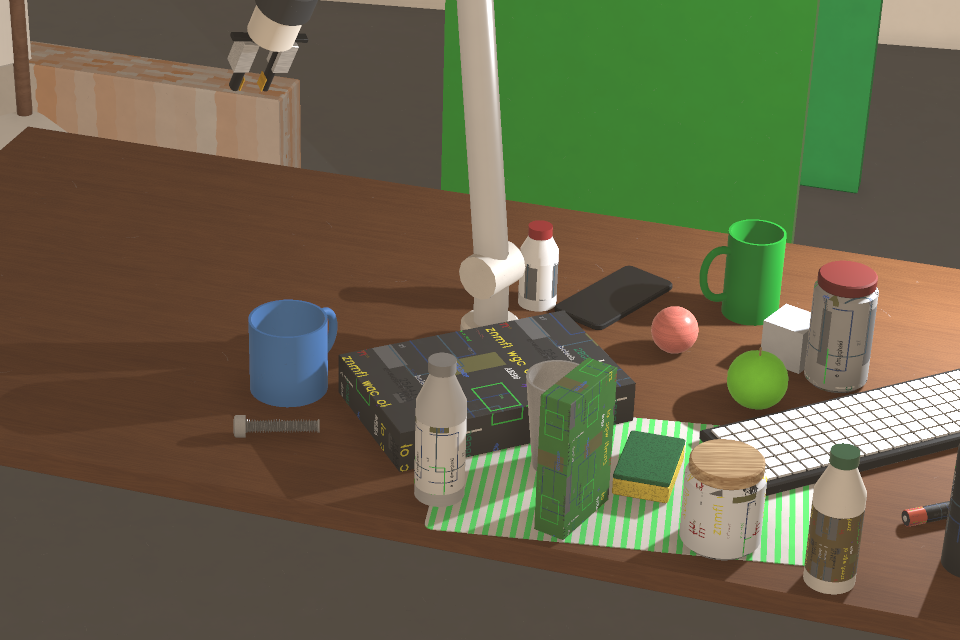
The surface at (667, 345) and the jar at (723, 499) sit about 0.42 m from each other.
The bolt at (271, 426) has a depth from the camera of 2.51 m.
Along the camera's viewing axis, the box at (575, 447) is 2.31 m out.
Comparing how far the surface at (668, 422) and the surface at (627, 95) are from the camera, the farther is the surface at (627, 95).
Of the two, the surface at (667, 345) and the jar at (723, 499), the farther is the surface at (667, 345).
